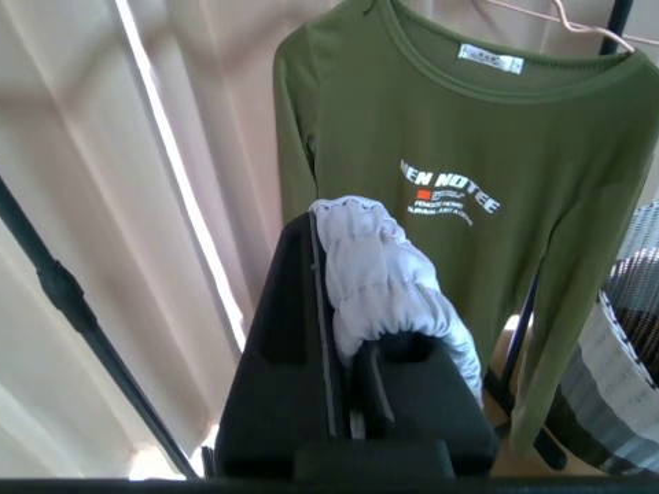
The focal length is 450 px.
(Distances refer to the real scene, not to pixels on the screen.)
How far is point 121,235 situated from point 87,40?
31.9 centimetres

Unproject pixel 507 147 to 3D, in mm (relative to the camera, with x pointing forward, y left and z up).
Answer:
(503, -190, 108)

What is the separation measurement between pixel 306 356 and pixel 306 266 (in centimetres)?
2.6

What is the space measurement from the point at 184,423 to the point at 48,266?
2.387 feet

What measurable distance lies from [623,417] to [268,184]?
2.375 ft

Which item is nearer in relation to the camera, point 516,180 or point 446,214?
point 516,180

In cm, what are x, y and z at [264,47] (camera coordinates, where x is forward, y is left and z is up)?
(59.5, 8.8, 26.7)

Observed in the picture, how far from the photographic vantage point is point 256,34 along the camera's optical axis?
0.585 m

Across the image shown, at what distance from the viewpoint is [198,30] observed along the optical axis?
0.567 metres

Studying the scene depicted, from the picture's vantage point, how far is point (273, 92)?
0.617 m

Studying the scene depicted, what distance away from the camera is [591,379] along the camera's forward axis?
0.881 metres

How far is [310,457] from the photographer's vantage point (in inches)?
2.57

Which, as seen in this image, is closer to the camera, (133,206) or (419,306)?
(419,306)

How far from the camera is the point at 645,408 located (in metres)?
0.742

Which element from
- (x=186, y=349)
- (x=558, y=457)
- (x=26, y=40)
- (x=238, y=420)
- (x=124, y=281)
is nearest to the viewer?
(x=238, y=420)

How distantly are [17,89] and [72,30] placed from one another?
10.8 cm

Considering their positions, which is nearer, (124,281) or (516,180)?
(516,180)

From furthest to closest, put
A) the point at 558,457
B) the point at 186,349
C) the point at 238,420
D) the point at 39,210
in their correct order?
the point at 558,457 → the point at 186,349 → the point at 39,210 → the point at 238,420

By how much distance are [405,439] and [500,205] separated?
52.0cm

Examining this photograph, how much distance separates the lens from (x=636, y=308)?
1.155 metres

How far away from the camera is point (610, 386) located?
820mm

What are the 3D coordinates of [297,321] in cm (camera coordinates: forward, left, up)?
(9.3, 0.7, -1.5)

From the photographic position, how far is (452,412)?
77 millimetres
